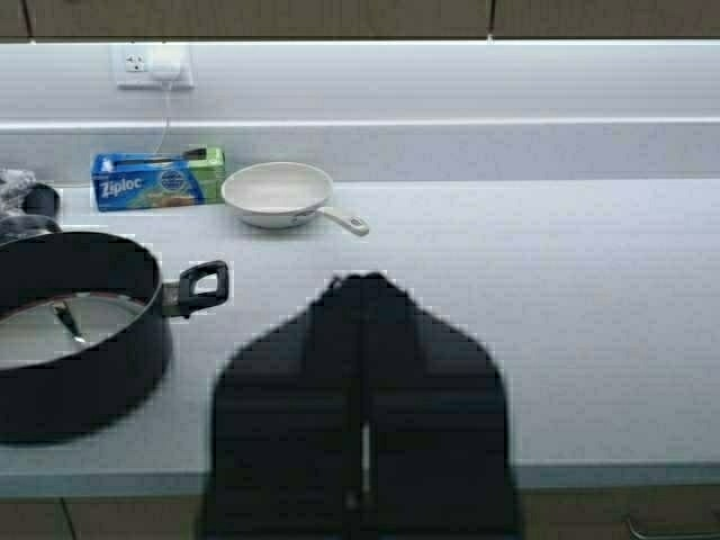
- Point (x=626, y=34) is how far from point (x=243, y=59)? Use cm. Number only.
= 55.9
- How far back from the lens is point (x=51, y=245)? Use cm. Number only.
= 81.6
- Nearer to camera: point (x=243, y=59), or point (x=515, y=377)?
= point (x=515, y=377)
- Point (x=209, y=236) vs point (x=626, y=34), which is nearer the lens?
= point (x=626, y=34)
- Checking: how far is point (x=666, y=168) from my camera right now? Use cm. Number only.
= 118.1
